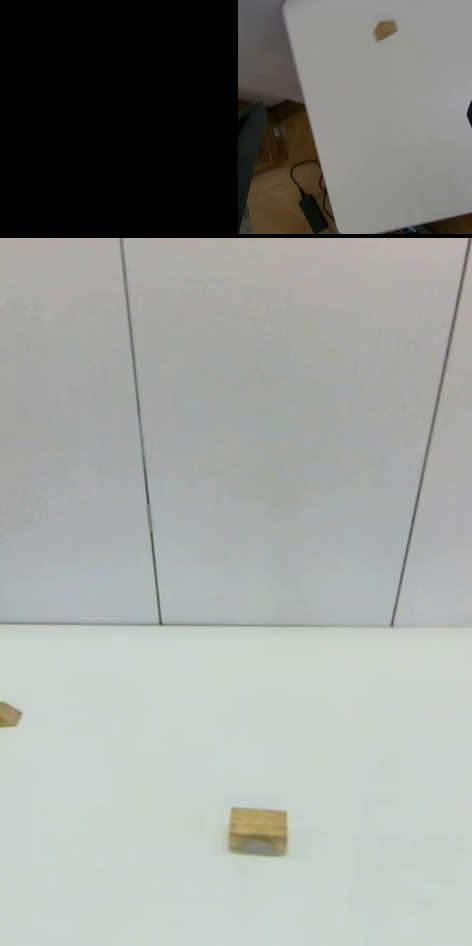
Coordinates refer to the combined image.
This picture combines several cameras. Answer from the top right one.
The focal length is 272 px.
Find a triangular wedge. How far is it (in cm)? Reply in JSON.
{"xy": [385, 30], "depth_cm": 54.6}
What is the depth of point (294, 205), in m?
1.503
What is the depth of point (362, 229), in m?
0.533
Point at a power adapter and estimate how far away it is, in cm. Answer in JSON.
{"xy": [313, 213], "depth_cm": 142.7}
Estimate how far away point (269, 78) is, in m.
1.065
